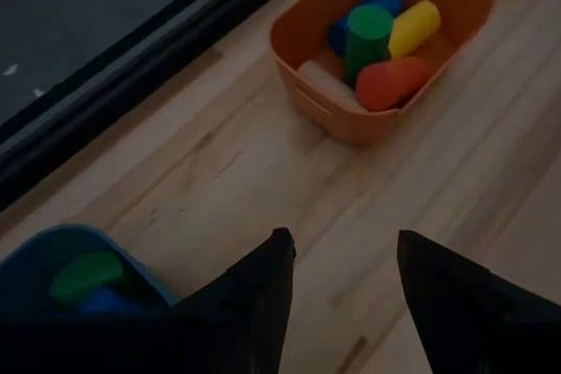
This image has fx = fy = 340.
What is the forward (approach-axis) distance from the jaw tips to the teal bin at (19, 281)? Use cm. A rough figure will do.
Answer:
5 cm forward.
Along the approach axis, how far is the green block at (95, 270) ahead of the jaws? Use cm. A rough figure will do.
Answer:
It's 6 cm.
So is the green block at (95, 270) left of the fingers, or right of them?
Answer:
Pretty sure it's left.
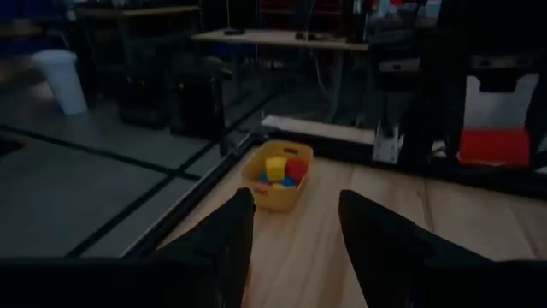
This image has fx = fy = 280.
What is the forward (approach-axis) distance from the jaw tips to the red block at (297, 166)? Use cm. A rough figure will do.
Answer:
41 cm forward.
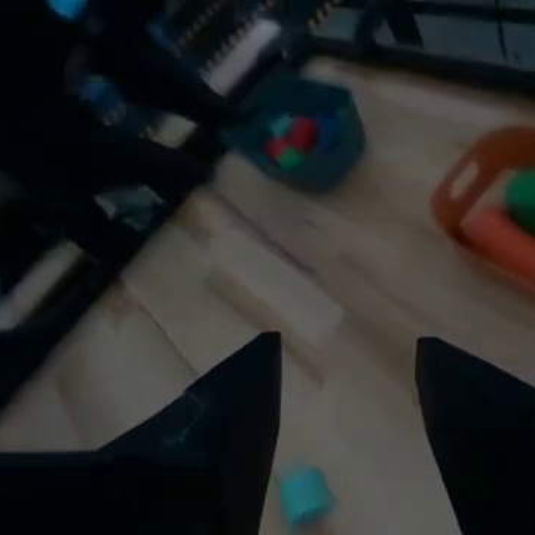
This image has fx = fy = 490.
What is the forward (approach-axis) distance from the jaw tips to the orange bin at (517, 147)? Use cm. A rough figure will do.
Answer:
28 cm forward.
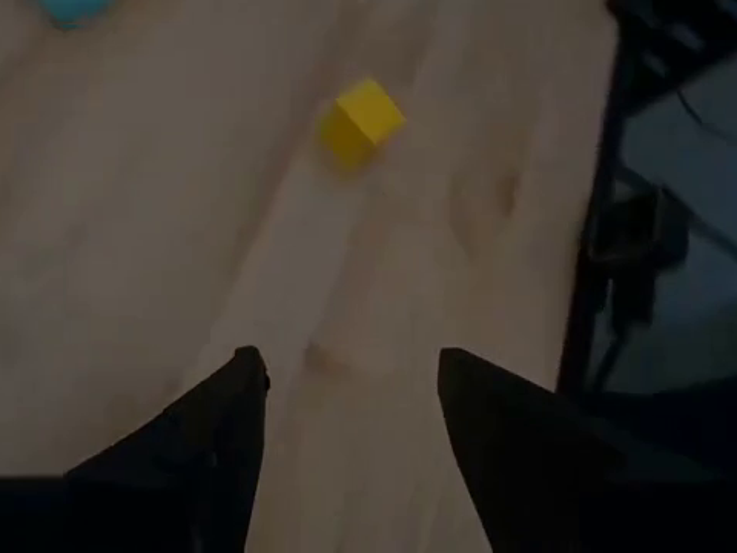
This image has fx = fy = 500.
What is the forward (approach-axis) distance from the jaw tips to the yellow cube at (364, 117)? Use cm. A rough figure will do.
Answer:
18 cm forward.
